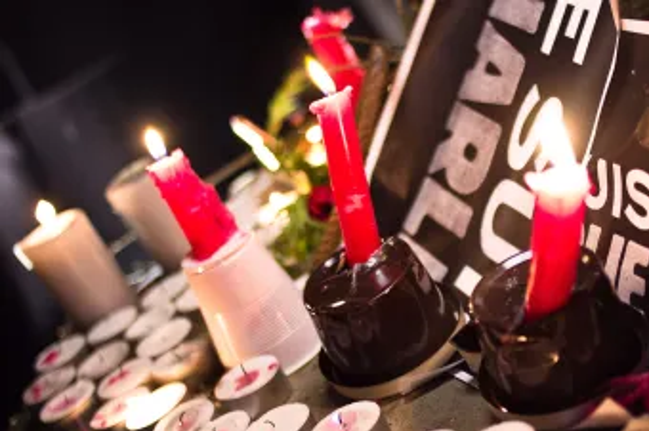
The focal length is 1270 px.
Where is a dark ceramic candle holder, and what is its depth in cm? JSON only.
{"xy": [554, 342], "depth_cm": 55.4}
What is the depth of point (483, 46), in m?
0.707
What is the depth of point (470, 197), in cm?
70.5
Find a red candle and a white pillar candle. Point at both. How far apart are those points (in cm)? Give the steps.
Red candle: at (348, 176), depth ≈ 63.5 cm
White pillar candle: at (75, 266), depth ≈ 88.7 cm
Gap across the image ≈ 21.5 cm
Depth gap = 88.7 - 63.5 = 25.2 cm
Straight-line distance = sqrt(gap across the image^2 + depth gap^2) = sqrt(21.5^2 + 25.2^2) = 33.1 cm
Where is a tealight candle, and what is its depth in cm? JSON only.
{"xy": [348, 428], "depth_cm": 62.2}
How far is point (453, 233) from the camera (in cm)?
71.3
